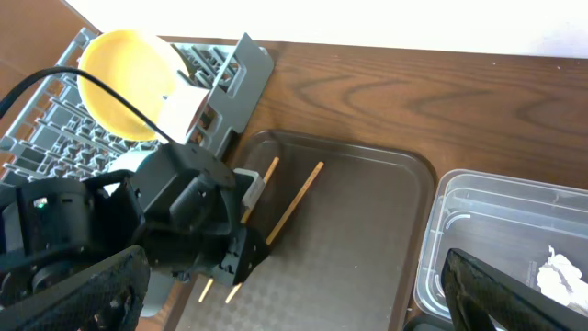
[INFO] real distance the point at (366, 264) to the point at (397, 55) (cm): 33.1
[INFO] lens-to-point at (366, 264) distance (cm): 37.1
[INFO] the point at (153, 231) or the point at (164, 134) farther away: point at (164, 134)
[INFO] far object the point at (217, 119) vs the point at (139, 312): point at (217, 119)
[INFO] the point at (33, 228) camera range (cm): 19.4
